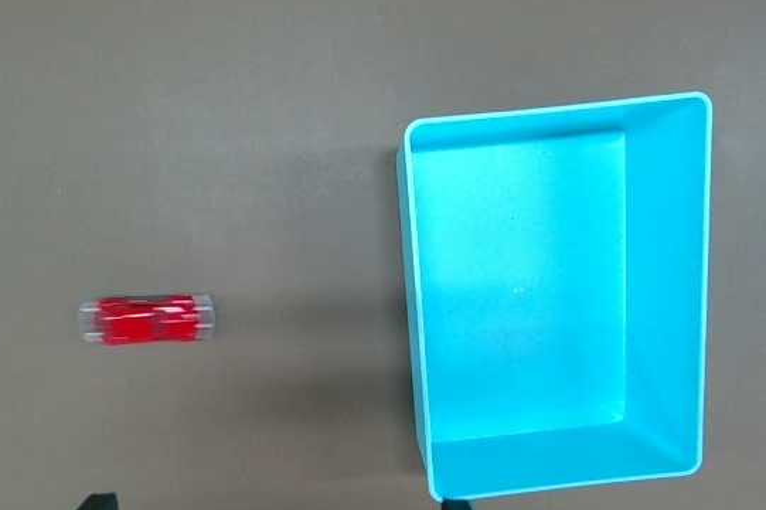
Prompt: Do you think the toy is too wide for the gripper fingers if they open to 9 cm? Return a boolean.
Response: false

Prompt: With the box seen at (x=664, y=282) as the reference, is the toy to its left or right in the image?
Response: left

